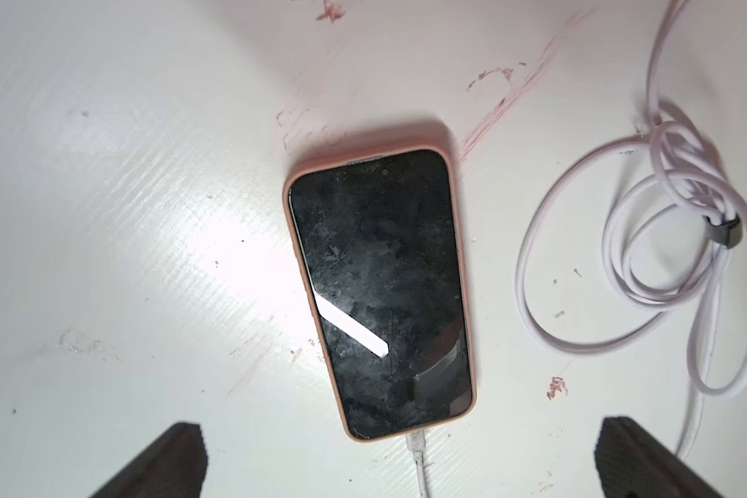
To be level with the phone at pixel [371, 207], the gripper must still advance 10.1 cm.
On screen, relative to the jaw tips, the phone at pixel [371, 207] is higher.
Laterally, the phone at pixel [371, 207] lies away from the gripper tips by 1.4 cm left.
